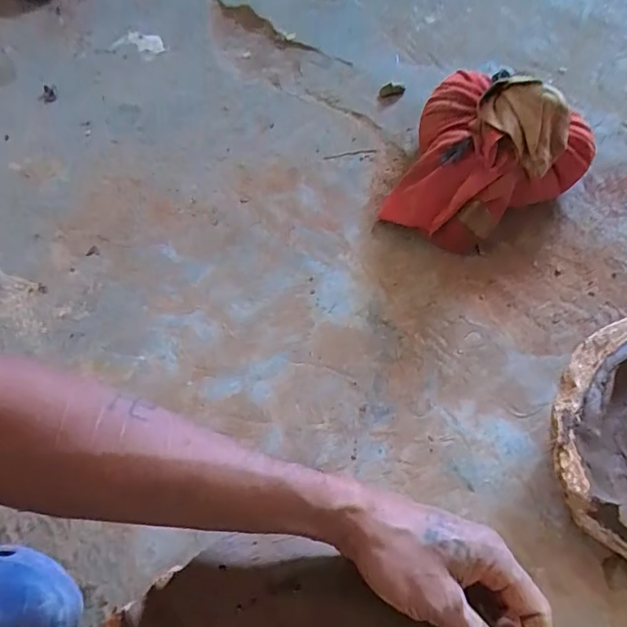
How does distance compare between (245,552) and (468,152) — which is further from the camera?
(468,152)

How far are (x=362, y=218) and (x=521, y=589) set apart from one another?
379 mm

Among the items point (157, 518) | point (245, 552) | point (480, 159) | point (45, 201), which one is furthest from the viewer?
point (45, 201)

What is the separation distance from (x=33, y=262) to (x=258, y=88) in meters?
0.349

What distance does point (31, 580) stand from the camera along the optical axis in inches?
14.51

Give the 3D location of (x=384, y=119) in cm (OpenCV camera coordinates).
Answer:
(8.7, -23.9, 61.0)

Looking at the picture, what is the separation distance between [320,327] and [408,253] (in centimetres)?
12.6

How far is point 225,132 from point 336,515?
479 millimetres

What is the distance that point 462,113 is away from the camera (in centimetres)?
52.1

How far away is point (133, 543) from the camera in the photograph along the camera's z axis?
1.373 feet

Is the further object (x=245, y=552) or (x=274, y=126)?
(x=274, y=126)

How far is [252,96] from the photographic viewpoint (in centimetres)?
63.3

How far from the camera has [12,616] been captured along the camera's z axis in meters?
0.355

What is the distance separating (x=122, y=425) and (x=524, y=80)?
436 mm

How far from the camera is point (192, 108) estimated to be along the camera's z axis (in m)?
0.623

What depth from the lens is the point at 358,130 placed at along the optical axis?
0.610 m

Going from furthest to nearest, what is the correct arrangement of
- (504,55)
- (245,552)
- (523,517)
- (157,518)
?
1. (504,55)
2. (523,517)
3. (245,552)
4. (157,518)

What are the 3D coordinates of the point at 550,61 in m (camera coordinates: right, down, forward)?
(0.307, -0.327, 0.643)

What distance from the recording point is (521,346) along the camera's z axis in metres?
0.477

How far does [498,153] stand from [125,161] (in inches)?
17.52

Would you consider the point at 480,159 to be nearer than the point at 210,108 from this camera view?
Yes

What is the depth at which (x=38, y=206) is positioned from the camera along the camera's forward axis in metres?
0.596

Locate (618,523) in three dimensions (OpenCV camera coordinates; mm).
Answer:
(220, 151, 357)
